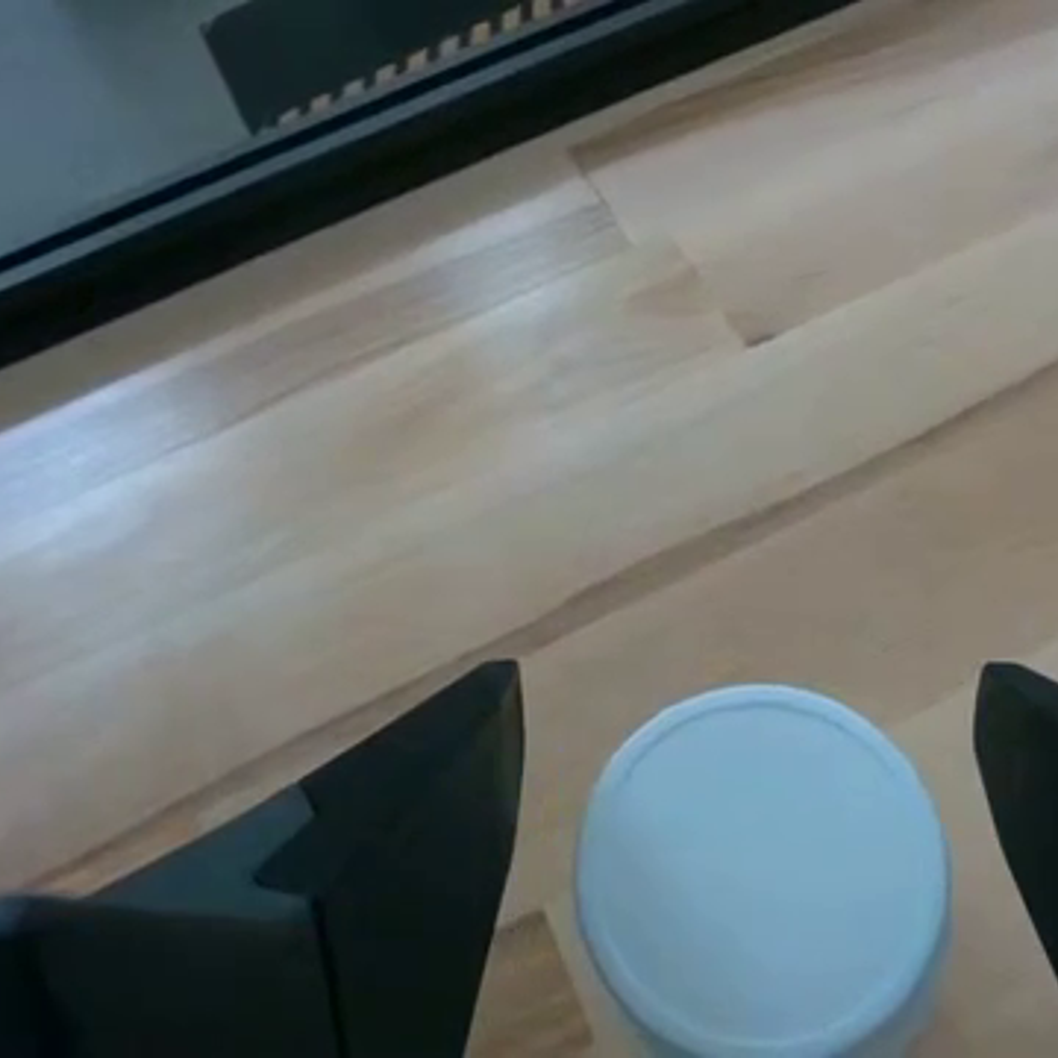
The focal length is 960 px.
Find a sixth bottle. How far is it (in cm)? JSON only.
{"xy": [762, 871], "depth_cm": 9.0}
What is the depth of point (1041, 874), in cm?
9.1
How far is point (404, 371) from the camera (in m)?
0.230
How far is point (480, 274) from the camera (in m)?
0.243
